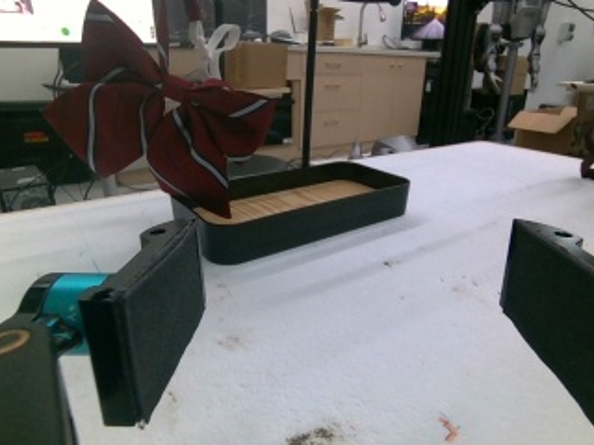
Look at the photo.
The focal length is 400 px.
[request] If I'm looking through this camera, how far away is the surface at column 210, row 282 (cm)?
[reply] About 26.0 centimeters.
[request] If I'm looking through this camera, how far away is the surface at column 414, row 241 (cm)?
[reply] About 31.8 centimeters.
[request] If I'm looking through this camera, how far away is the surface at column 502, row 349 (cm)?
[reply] About 20.0 centimeters.
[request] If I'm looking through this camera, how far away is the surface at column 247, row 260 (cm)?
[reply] About 28.5 centimeters.
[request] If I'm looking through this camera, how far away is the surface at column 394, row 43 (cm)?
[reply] About 344.1 centimeters.
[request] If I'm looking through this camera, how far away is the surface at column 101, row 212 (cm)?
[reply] About 37.4 centimeters.
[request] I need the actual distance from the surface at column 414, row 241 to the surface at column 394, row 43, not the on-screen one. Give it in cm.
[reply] About 357.3 centimeters.
